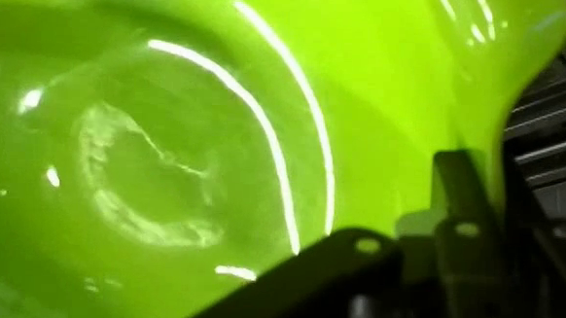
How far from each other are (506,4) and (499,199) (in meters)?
0.047

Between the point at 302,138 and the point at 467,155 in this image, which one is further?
the point at 302,138

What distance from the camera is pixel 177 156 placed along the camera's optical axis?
0.703 feet

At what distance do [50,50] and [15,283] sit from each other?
0.067m

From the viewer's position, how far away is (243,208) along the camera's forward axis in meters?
0.216

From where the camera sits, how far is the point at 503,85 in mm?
154

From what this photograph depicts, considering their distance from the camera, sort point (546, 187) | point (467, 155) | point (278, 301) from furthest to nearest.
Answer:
point (546, 187) → point (467, 155) → point (278, 301)

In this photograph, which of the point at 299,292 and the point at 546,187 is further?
the point at 546,187

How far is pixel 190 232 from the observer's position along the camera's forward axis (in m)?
0.217

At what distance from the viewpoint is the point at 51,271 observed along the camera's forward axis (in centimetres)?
21.4

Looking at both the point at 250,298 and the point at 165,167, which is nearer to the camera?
the point at 250,298

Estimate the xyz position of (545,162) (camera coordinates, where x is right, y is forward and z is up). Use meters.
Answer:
(0.205, 0.543, -0.003)

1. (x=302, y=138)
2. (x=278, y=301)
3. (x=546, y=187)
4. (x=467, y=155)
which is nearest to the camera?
(x=278, y=301)

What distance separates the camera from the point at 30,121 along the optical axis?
0.214 metres

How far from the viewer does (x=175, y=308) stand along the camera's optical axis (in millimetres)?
218

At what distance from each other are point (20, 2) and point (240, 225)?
8.8 centimetres

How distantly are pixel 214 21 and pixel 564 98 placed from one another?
1.199 feet

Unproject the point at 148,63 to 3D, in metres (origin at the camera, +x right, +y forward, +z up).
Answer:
(-0.039, 0.212, 0.028)

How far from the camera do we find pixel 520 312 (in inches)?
3.74

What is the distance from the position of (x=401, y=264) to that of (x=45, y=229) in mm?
130

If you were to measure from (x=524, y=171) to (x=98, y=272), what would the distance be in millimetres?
424

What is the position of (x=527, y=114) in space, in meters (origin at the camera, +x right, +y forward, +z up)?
(0.184, 0.522, 0.034)

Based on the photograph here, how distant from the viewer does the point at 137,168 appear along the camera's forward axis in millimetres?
215
